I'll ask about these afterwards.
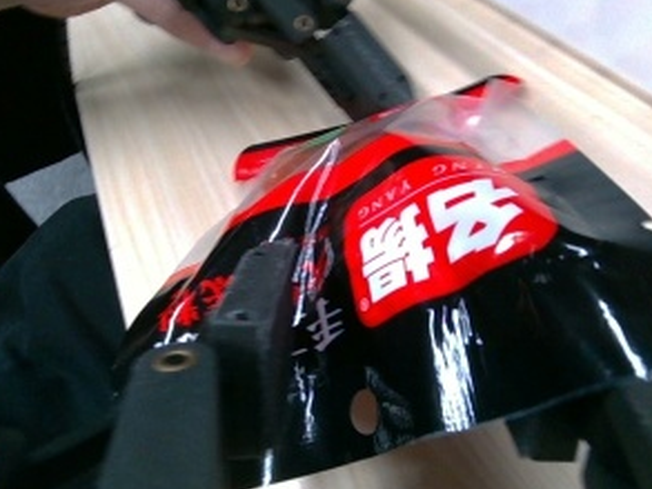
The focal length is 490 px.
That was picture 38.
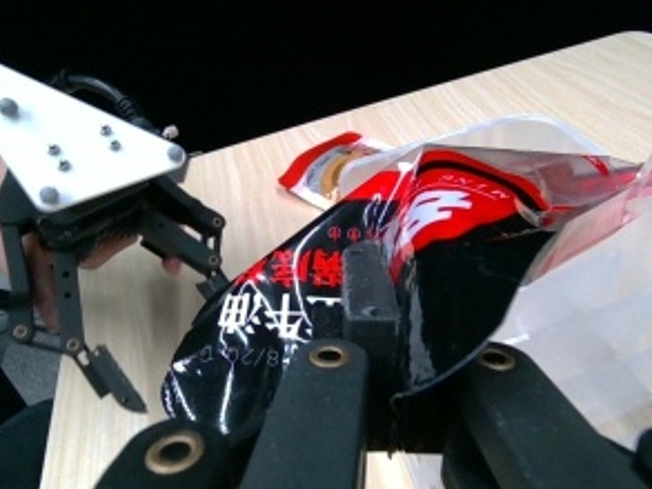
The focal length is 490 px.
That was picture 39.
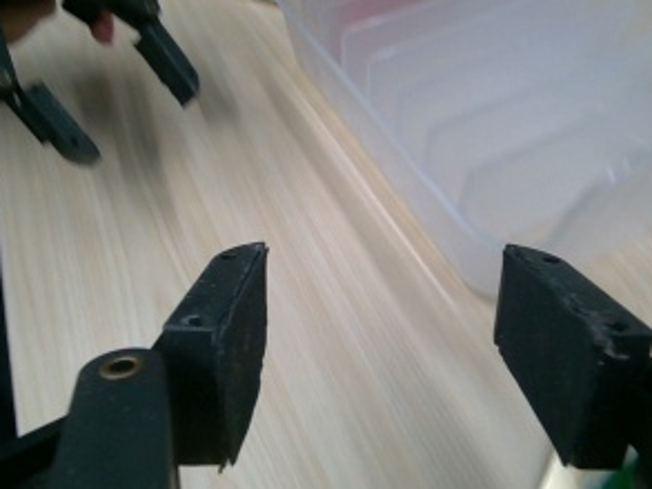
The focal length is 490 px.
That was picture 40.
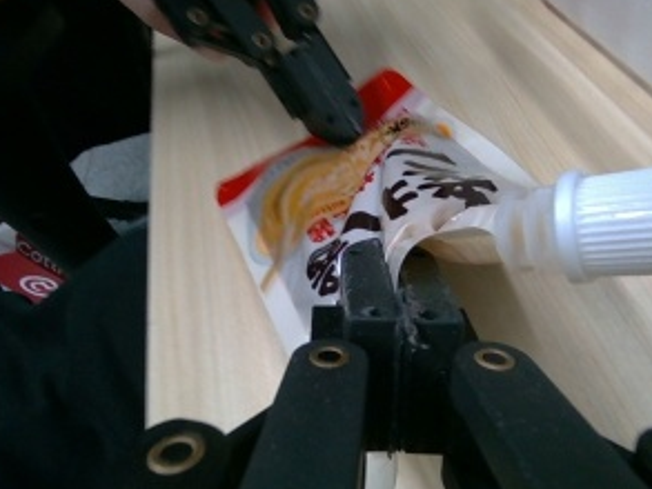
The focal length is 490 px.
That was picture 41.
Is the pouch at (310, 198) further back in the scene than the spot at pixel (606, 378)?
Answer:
yes
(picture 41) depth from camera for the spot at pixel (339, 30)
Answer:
25.6 centimeters
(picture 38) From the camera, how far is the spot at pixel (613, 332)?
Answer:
6.4 centimeters
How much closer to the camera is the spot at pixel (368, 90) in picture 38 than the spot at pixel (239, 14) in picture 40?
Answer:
18.8 centimeters
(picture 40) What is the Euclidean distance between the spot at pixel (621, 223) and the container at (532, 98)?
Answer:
10.7 centimeters
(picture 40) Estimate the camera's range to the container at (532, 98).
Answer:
26.9 centimeters
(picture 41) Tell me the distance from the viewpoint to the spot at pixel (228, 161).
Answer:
22.4 centimeters
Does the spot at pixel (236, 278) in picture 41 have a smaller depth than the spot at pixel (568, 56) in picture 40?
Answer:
yes
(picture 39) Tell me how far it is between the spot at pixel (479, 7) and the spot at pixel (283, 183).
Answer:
74.5 centimeters
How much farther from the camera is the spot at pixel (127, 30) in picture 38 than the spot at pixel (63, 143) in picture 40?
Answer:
11.0 centimeters
